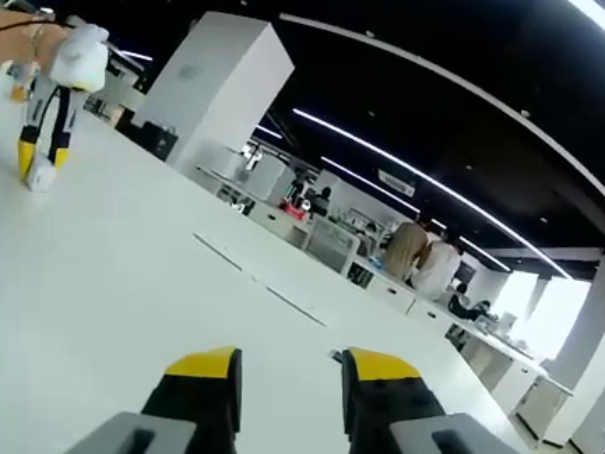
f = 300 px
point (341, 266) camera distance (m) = 2.16
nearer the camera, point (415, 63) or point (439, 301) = point (415, 63)
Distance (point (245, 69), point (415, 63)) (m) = 1.87
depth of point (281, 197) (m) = 2.94
